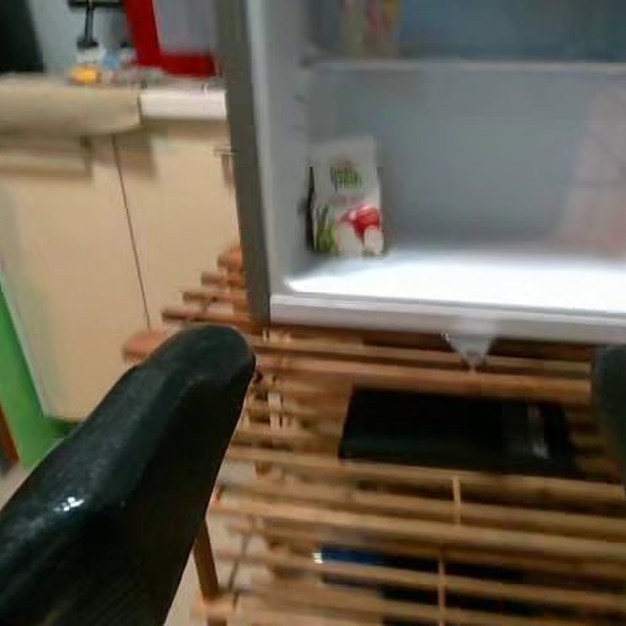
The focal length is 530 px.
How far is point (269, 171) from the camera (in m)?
0.435
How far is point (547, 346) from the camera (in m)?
0.469
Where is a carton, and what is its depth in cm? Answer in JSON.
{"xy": [346, 196], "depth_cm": 52.7}
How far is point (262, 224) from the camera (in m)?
0.452
